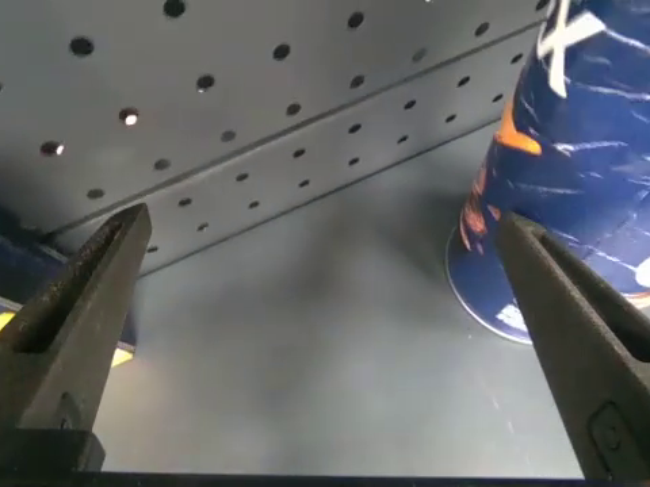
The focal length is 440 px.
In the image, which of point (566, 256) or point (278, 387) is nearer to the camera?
point (566, 256)

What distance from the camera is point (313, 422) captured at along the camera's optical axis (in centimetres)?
17.5

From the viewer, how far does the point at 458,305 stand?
0.636 feet

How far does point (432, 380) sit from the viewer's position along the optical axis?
181 mm

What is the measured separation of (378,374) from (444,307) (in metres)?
0.040

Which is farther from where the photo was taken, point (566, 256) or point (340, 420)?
point (340, 420)

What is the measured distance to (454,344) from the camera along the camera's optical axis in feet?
0.615

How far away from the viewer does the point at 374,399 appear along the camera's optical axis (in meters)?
0.178

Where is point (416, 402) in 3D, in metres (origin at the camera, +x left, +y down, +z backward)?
(-0.035, 0.062, -0.178)

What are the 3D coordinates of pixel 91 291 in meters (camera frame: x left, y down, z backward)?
(0.048, 0.010, -0.087)

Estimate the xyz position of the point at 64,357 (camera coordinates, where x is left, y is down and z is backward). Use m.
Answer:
(0.047, 0.021, -0.076)

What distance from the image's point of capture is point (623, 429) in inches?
3.20

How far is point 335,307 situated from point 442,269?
50 millimetres

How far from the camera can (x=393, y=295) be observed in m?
0.196

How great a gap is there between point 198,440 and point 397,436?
7.8 centimetres

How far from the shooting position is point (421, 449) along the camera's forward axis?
0.171 m

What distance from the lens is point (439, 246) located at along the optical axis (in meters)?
0.205

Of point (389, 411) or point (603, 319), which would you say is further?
point (389, 411)

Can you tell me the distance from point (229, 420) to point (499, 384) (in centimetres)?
10.7

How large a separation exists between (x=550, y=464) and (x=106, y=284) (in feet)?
0.545

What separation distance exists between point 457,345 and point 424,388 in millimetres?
23
